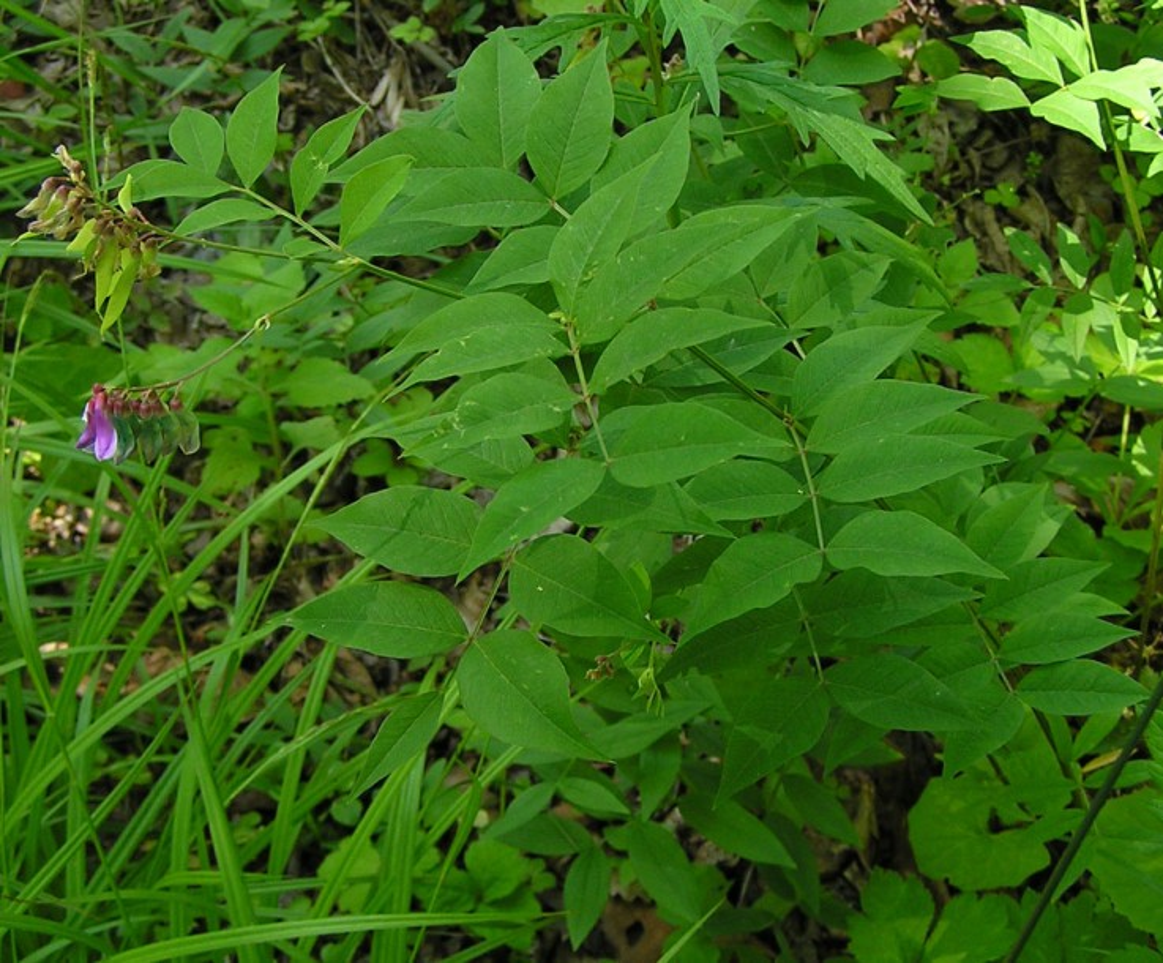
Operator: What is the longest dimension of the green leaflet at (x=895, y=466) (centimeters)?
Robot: About 5.0 cm.
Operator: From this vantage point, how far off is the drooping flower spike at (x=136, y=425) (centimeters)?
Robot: About 49.8 cm.
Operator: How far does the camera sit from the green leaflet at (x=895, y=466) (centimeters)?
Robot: About 44.3 cm.
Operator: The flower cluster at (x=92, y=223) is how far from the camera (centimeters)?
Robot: About 45.1 cm.
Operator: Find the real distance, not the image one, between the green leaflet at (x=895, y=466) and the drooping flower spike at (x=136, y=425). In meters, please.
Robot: About 0.226 m.
